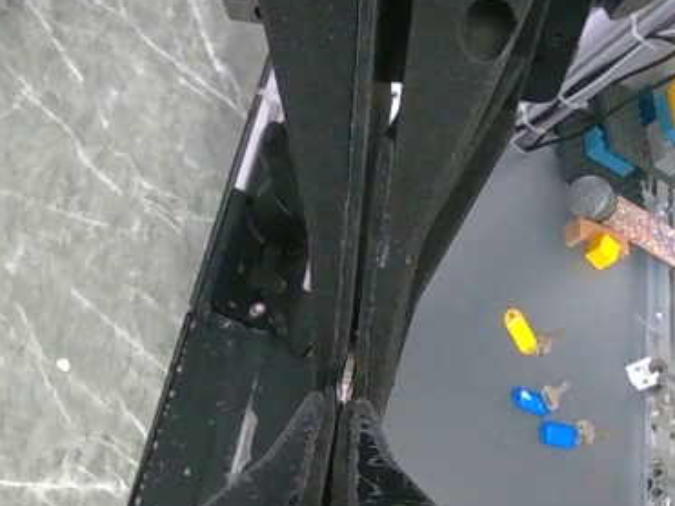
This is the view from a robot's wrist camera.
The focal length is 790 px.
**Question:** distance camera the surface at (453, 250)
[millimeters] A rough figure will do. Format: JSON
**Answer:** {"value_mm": 787}

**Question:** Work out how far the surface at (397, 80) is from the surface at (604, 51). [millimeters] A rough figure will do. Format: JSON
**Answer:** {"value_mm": 739}

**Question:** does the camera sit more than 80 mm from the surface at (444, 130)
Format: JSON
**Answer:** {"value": true}

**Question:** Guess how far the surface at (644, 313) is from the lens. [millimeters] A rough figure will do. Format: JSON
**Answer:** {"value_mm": 896}

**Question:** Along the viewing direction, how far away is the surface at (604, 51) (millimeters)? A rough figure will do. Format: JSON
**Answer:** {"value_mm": 798}

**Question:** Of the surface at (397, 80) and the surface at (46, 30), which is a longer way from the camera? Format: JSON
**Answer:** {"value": "surface at (46, 30)"}

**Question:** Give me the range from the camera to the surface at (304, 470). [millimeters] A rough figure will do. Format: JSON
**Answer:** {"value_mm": 102}

